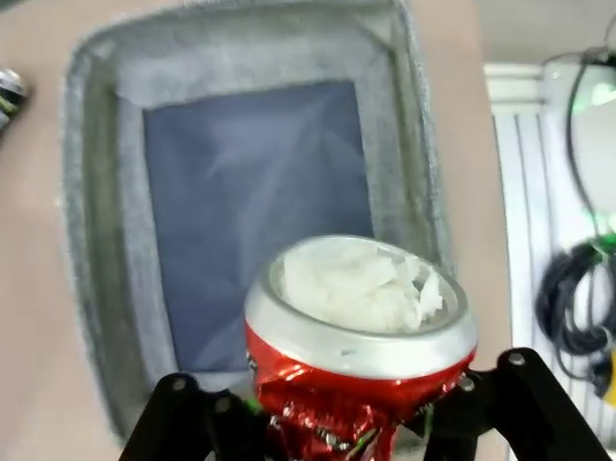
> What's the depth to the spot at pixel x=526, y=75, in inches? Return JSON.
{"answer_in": 17.0}
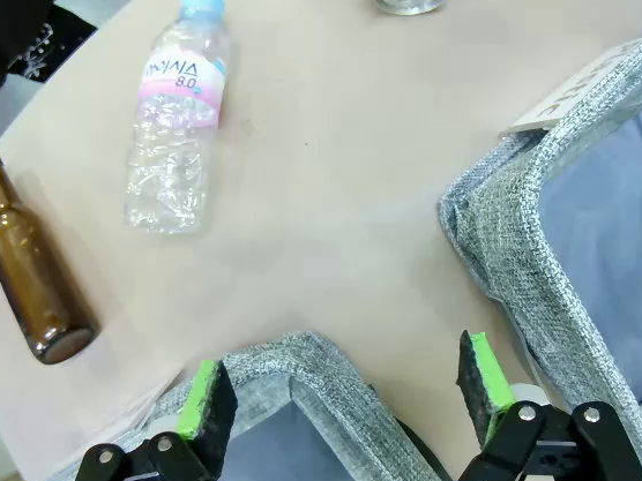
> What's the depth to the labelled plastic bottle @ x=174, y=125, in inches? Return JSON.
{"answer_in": 9.4}
